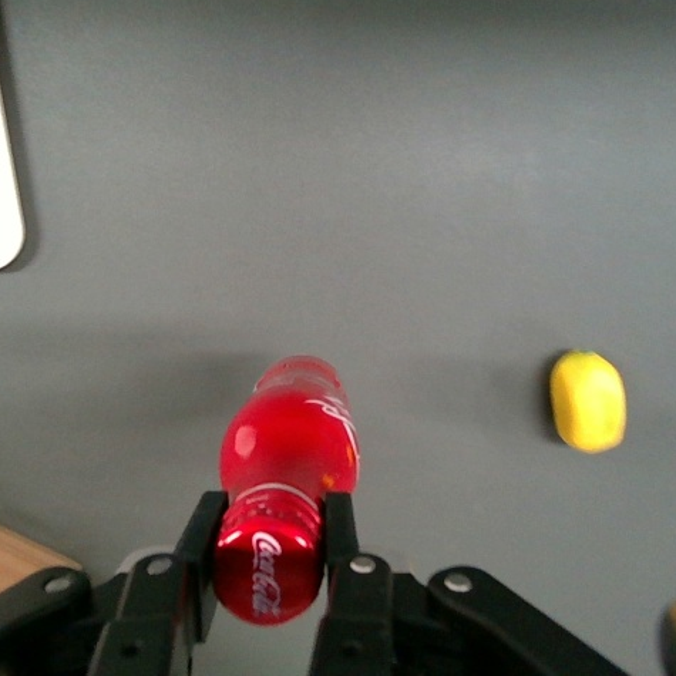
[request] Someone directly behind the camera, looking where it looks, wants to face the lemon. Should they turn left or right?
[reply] Right
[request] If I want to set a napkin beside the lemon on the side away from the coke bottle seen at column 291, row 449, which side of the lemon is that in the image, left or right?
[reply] Right
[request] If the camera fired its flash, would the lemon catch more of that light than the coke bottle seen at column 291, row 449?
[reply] No
